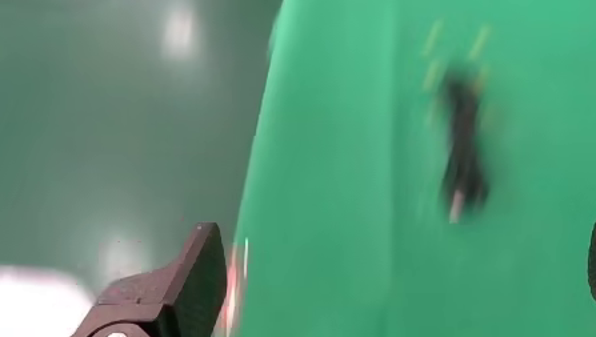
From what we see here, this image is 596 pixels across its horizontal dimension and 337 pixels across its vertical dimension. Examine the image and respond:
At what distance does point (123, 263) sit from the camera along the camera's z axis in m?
0.50

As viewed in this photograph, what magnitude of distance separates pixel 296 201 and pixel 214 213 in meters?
0.07

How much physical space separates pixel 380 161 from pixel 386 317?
15.3 centimetres

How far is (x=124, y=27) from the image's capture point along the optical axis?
0.64m

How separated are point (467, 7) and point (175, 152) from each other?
37.2 cm

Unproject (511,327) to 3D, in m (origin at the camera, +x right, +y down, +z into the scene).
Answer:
(0.182, 0.135, 0.471)

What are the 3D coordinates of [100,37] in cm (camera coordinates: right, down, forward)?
(-20.0, -13.3, 63.4)

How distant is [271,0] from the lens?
0.67m

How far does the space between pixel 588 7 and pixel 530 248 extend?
349 mm

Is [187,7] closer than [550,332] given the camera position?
No

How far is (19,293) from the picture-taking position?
487mm

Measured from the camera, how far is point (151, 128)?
0.58 metres

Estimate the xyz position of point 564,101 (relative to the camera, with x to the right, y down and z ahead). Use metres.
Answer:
(0.287, -0.072, 0.602)

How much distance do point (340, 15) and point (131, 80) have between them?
0.23 m

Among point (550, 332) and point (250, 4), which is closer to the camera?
point (550, 332)

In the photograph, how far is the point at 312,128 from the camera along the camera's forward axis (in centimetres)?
57.2

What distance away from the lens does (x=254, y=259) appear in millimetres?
499

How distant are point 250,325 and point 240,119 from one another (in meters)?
0.21

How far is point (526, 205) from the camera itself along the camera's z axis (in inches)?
21.01

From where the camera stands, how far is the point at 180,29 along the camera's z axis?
2.111 feet
